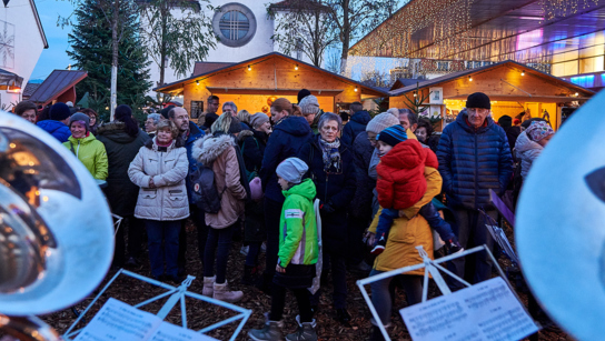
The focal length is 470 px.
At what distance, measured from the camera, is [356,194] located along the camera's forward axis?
4581 mm

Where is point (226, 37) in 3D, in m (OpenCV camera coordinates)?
(-5.63, -9.83, 33.38)

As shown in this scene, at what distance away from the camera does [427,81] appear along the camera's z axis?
16.1 metres

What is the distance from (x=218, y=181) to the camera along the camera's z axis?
4470mm

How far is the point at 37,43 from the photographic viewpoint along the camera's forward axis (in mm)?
24212

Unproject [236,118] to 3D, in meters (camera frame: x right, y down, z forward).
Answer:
(-0.85, -0.68, 5.93)

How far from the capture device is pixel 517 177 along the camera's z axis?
567 centimetres

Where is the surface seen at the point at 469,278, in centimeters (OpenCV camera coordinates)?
(163, 104, 473)

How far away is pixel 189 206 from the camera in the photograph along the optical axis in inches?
215

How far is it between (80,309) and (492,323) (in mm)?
3686

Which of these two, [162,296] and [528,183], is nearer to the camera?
[528,183]

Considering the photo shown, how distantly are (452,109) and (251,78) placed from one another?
6.94 metres

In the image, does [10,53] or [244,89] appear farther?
[10,53]

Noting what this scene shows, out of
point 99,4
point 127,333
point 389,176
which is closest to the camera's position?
point 127,333

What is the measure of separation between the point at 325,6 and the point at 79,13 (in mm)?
9455

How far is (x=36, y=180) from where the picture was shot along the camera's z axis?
1.38 m

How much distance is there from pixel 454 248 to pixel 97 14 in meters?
16.1

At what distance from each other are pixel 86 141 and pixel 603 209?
16.2 ft

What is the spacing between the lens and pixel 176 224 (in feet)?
16.4

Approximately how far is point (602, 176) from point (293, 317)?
3590 mm

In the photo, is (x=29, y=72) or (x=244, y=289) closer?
(x=244, y=289)

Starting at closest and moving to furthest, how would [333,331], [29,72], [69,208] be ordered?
[69,208], [333,331], [29,72]

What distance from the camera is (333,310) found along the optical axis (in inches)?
181
